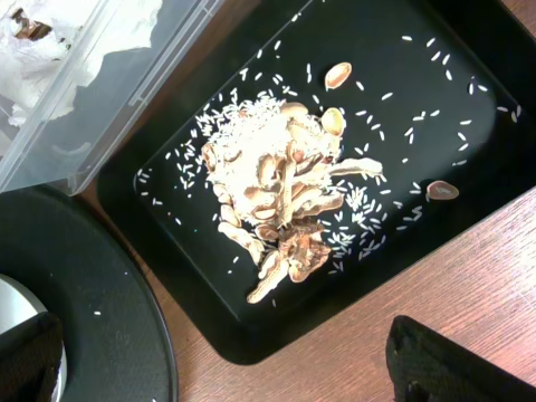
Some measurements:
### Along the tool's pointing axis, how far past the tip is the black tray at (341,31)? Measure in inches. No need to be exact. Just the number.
8

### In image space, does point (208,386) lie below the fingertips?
yes

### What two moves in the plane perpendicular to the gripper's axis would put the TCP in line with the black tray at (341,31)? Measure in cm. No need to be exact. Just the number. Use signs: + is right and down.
[8, -7]

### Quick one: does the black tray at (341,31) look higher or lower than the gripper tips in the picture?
higher

